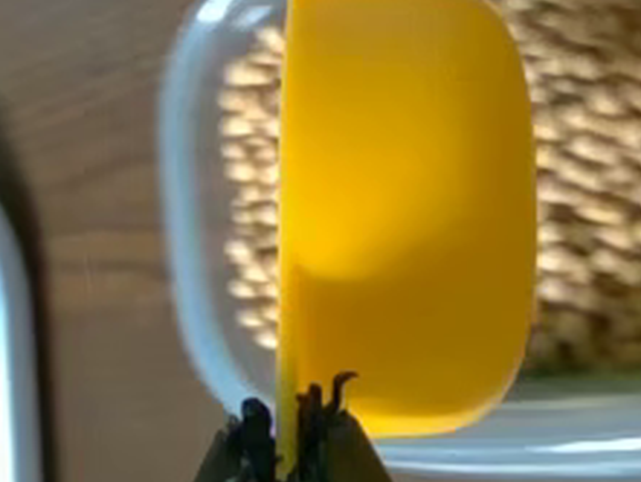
the surface at column 158, row 100 depth (from camera) (cm) = 33.9
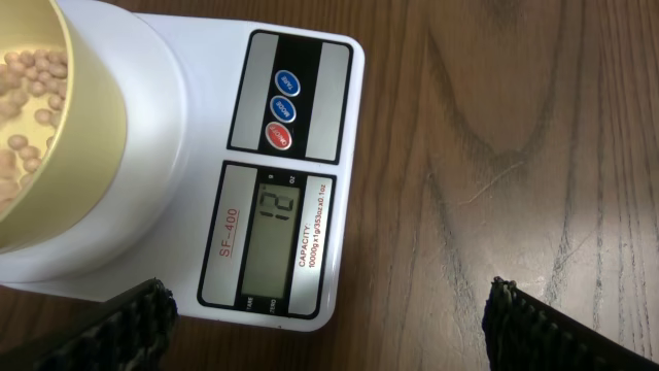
the surface at column 153, row 307 depth (from camera) (cm) = 9.0
